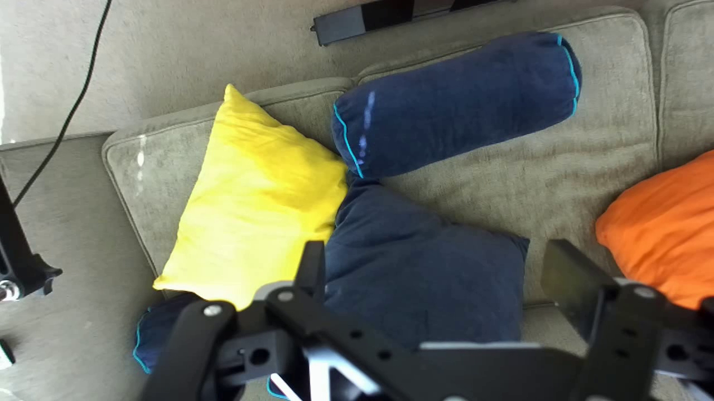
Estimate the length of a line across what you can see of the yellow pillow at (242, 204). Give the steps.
Physical size ≈ 28.3 cm
Edges: (194, 187), (328, 236)
Size in the image = sqrt((328 - 194)^2 + (236 - 187)^2) = 143 px
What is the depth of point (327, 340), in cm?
9.0
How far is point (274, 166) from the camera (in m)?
0.738
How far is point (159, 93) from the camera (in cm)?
131.8
